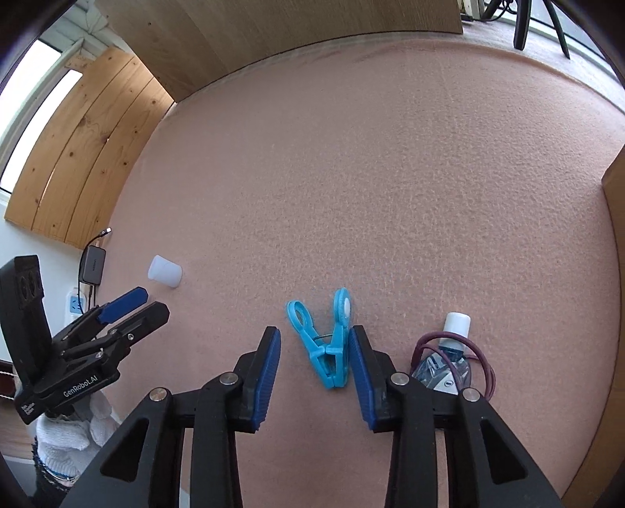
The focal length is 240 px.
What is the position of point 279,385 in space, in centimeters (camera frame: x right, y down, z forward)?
(-2.4, 8.0, 15.2)

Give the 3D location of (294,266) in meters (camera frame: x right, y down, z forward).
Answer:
(-0.013, -0.003, 0.168)

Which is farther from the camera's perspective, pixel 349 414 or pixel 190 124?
pixel 190 124

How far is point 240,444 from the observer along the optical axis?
0.153 meters

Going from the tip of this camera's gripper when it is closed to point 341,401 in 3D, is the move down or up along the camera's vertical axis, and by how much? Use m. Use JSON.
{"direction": "down", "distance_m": 0.045}

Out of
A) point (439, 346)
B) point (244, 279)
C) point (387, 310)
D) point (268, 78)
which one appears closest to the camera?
point (439, 346)

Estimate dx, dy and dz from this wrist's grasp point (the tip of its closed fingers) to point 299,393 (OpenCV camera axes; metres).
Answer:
(-0.010, 0.045, 0.016)

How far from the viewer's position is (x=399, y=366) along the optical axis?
4.96 inches

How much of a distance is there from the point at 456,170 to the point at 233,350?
8.30 inches

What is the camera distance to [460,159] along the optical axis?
0.443 feet

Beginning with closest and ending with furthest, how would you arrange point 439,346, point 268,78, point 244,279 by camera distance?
point 439,346 < point 244,279 < point 268,78

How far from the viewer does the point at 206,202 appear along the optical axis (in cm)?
22.8

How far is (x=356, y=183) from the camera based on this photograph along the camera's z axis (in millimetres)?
163

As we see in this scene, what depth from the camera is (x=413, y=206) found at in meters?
0.143

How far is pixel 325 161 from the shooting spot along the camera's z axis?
0.178 metres

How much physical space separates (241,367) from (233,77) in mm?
417

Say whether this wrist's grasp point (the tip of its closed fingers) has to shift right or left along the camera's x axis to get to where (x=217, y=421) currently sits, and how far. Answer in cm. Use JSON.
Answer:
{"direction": "left", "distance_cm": 2.9}

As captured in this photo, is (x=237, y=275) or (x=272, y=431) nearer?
(x=272, y=431)

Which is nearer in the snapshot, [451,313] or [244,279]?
[451,313]

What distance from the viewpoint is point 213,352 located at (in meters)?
0.181

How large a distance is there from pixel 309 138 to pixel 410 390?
20.1 centimetres

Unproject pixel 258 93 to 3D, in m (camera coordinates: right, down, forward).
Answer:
(-0.072, -0.231, 0.249)

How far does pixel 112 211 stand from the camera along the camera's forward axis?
32.4 centimetres

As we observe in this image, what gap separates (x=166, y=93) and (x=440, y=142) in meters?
0.550

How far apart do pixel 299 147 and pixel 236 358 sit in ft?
0.599

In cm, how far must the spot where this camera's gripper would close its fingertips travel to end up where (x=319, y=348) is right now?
0.8
